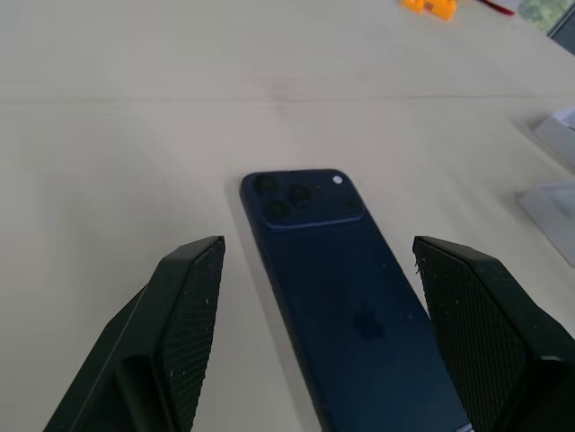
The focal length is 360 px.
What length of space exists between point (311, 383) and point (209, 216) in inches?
3.86

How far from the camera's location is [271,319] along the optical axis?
16.7cm

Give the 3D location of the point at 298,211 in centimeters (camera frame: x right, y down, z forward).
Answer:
(0.5, -0.3, 20.5)

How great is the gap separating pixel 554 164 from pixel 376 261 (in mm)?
275

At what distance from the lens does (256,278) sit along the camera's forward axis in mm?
179

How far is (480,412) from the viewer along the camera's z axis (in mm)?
70

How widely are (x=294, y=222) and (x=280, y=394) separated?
88mm

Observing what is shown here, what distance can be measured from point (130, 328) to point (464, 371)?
6.8 cm

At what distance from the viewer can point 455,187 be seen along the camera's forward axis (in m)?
0.279

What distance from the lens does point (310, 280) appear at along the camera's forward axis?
0.182 m

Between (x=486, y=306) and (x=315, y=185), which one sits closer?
(x=486, y=306)

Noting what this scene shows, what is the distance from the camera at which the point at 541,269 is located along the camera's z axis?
0.250 meters

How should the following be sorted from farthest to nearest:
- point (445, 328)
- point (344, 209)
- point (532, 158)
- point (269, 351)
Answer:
point (532, 158) > point (344, 209) > point (269, 351) > point (445, 328)

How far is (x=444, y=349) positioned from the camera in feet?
0.277

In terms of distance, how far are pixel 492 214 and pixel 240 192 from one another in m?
0.196

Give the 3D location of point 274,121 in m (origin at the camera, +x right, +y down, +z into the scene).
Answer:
(-0.011, -0.070, 0.262)

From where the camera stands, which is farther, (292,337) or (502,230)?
(502,230)

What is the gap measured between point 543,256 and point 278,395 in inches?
8.97

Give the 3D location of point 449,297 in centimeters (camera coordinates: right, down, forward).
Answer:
(3.7, 1.9, 8.2)

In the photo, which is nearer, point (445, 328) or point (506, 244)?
point (445, 328)

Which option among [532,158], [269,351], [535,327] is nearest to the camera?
[535,327]

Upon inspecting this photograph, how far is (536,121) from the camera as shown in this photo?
1.335 ft

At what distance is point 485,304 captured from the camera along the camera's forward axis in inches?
2.67
